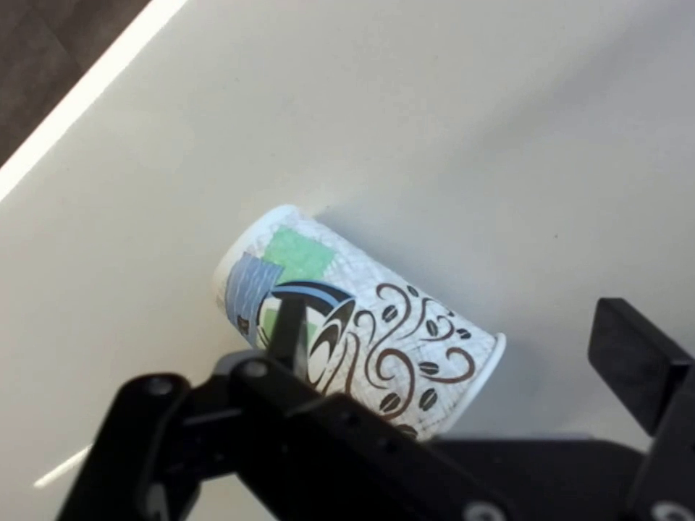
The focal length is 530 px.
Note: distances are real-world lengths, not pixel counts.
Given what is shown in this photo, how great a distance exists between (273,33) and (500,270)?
0.161m

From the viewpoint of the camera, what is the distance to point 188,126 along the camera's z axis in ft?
0.933

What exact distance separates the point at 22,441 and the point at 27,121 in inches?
48.10

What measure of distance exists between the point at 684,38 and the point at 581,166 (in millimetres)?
62

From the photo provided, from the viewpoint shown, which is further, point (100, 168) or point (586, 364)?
point (100, 168)

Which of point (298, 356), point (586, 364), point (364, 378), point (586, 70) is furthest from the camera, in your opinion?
point (586, 364)

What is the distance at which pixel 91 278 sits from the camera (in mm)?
327

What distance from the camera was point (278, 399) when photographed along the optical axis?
0.105 meters

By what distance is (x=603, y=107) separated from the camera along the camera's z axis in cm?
23.1

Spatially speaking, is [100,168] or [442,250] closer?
[442,250]

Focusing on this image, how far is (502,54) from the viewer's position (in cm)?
23.7

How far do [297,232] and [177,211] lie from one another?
0.317 feet

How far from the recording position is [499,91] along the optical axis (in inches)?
9.47

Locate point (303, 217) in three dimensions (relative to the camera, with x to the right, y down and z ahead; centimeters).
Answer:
(-2.0, -2.0, 24.7)

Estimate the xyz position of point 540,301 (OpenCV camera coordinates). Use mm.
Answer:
(94, 20, 259)

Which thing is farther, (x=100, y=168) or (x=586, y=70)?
(x=100, y=168)

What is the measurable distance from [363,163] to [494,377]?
12.9 cm

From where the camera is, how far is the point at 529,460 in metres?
0.091

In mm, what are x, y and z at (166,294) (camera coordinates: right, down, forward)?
(-107, 20, 315)

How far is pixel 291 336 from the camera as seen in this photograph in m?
0.134

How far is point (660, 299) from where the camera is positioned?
0.245 m

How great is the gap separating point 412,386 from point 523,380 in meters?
0.094

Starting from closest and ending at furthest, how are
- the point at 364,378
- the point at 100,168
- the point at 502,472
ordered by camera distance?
the point at 502,472, the point at 364,378, the point at 100,168
